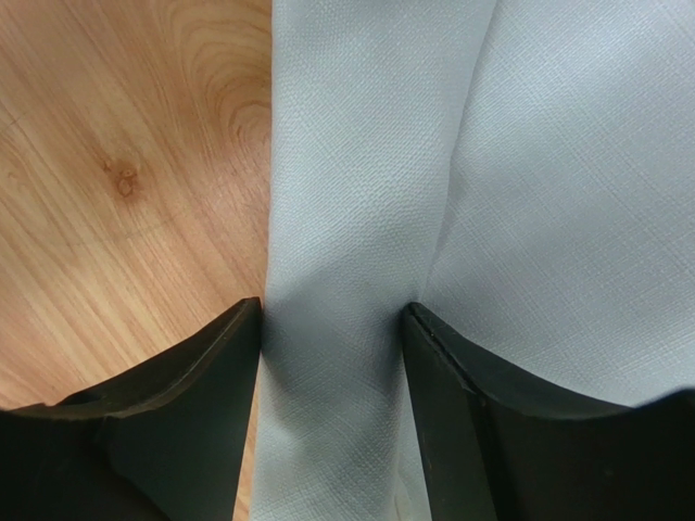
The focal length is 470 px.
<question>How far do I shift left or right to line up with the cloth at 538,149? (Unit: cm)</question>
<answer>right by 6.0 centimeters</answer>
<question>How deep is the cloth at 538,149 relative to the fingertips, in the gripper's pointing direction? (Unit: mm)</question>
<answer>approximately 31 millimeters</answer>
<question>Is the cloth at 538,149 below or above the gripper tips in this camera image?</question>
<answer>above</answer>
